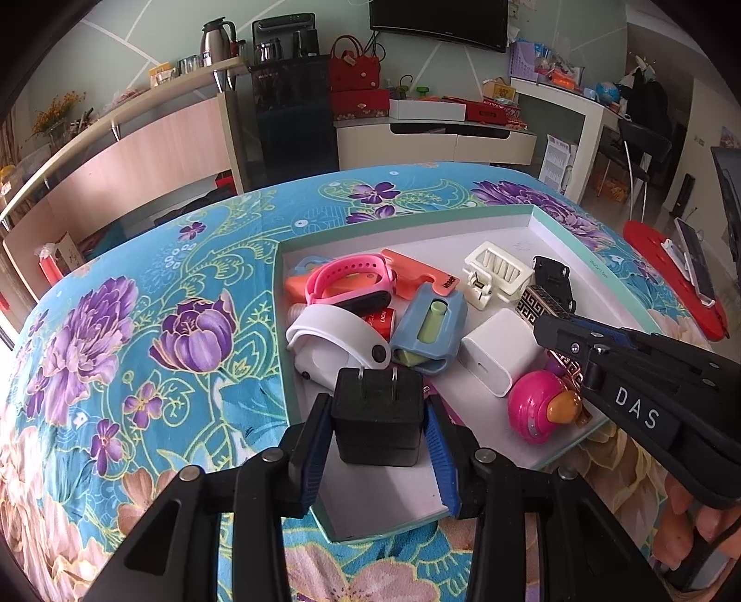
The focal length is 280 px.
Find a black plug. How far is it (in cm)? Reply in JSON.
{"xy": [378, 417], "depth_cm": 10.7}
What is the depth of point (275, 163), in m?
1.043
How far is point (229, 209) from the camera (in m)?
0.329
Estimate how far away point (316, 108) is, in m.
0.910
